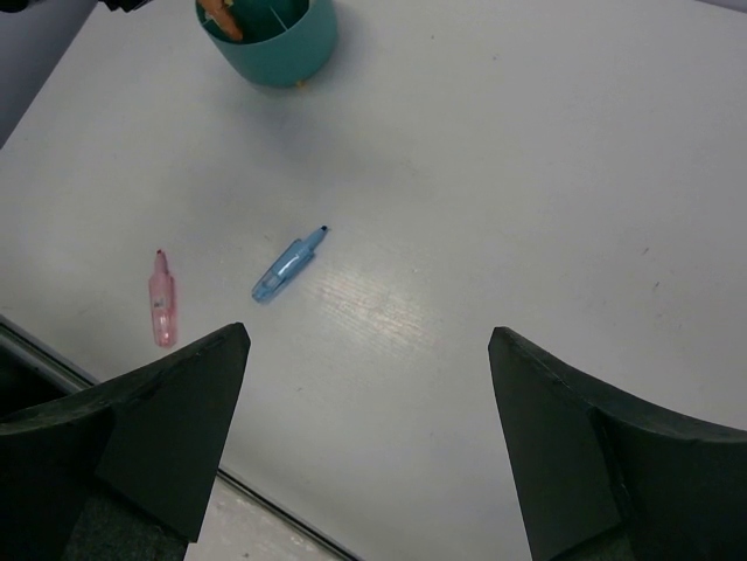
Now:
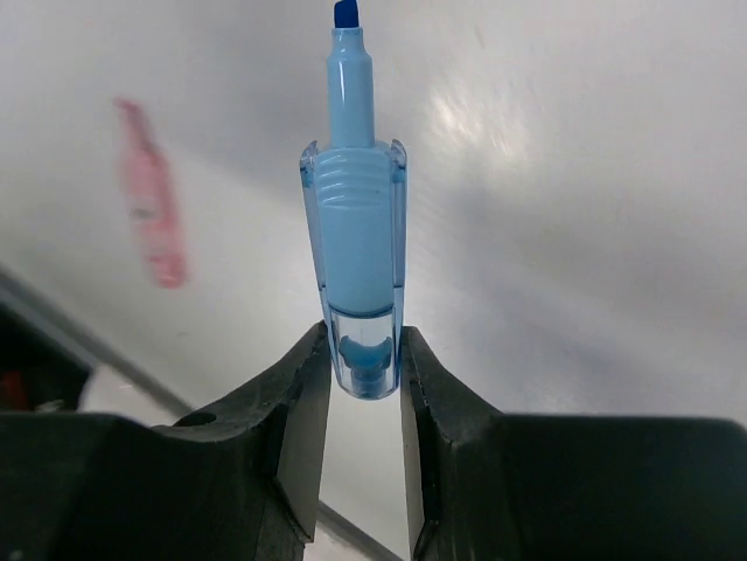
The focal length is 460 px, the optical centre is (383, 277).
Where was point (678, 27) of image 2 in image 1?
[406, 227]
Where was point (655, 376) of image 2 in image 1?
[413, 372]
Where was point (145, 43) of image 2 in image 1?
[174, 223]
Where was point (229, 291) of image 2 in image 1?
hidden
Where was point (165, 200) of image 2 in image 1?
[171, 298]
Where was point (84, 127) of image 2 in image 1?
[128, 262]
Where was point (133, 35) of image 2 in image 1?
[169, 219]
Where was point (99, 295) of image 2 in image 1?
[114, 356]
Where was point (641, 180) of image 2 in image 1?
[399, 284]
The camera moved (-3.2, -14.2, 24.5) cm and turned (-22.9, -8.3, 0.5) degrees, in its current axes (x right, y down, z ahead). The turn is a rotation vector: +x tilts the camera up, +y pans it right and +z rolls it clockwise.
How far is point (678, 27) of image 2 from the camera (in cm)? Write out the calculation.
In image 1: (406, 227)
Lens distortion: small
With the camera's turn undone = (406, 227) rotated by (22.9, 8.3, -0.5) degrees = (481, 17)
Disparity in x = 481 − 678 = -197 px
Pixels from centre = 481 − 383 = 98 px
Depth = (focal length × move right − pixels from centre × move ahead) / disparity = (460 × (-3.2) − 98 × 24.5) / (-197) = (-1472 − 2401) / (-197) = -3873 / (-197) = 19.7 cm
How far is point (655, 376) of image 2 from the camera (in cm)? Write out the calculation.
In image 1: (413, 372)
Lens distortion: small
With the camera's turn undone = (413, 372) rotated by (22.9, 8.3, -0.5) degrees = (482, 185)
Disparity in y = 185 − 376 = -191 px
Pixels from centre = 185 − 277 = -92 px
Depth = (focal length × move down − pixels from centre × move ahead) / disparity = (460 × (-14.2) − (-92) × 24.5) / (-191) = (-6532 − (-2254)) / (-191) = -4278 / (-191) = 22.4 cm
